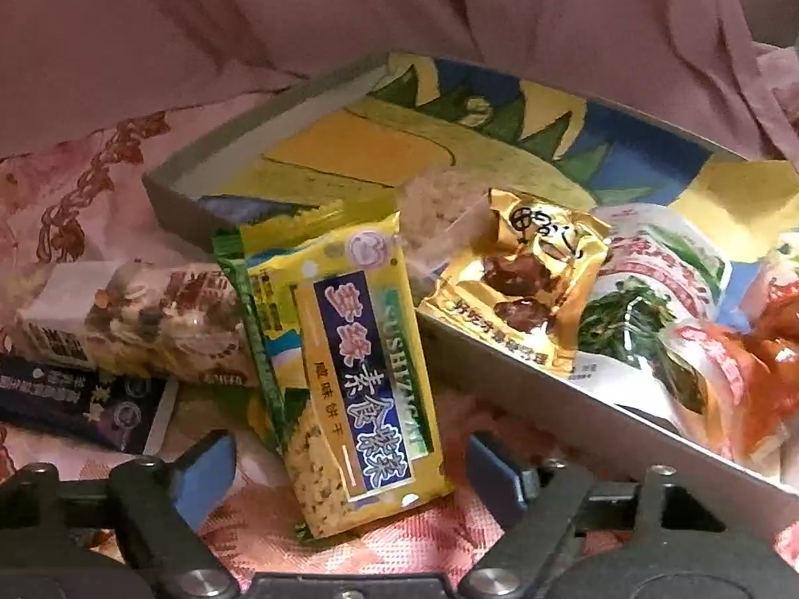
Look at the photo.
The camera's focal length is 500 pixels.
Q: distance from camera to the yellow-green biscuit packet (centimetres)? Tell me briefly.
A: Measured from the camera, the yellow-green biscuit packet is 14.6 cm away.
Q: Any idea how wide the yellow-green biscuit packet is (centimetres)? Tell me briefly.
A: In reality, the yellow-green biscuit packet is 5.0 cm wide.
